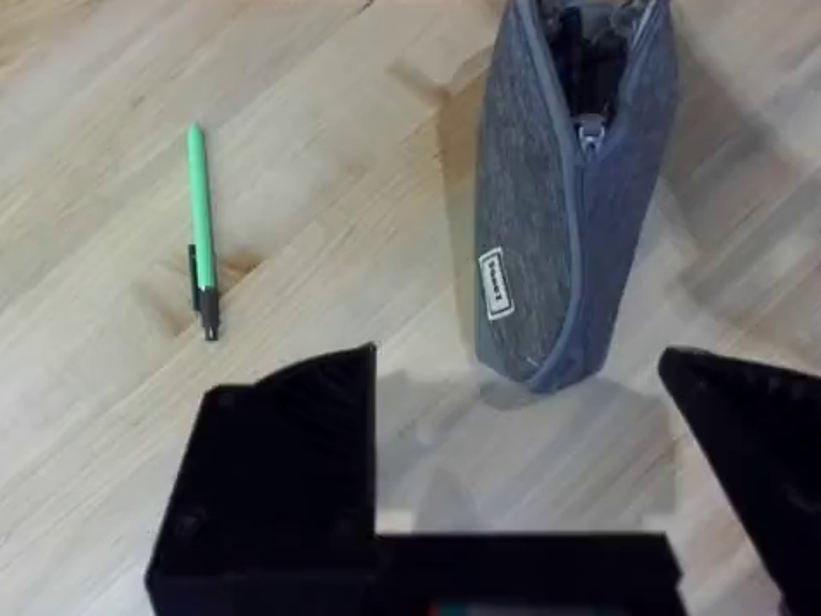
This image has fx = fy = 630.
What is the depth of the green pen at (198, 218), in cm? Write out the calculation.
Actual size ≈ 14.3 cm
Endpoints: (189, 126), (210, 339)
Size in pixels = √((210 − 189)² + (339 − 126)²) = 214 px
Distance = focal length × actual size / size in pixels = 630 × 14.3 / 214 = 42.1 cm
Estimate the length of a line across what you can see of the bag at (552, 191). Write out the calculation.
Actual size ≈ 9.6 cm
Endpoints: (476, 186), (649, 198)
Size in pixels = √((649 − 476)² + (198 − 186)²) = 173 px
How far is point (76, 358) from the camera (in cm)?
39.6
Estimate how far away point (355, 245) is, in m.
0.397
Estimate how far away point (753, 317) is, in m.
0.373
